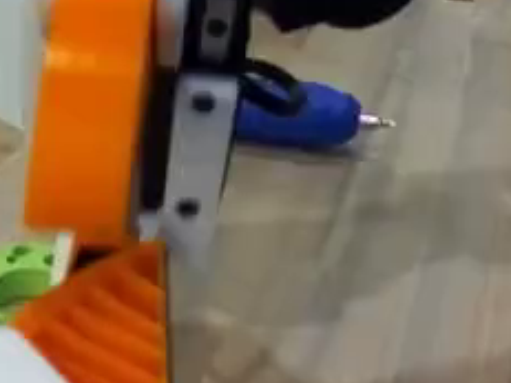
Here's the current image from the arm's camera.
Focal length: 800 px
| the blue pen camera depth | 55 centimeters |
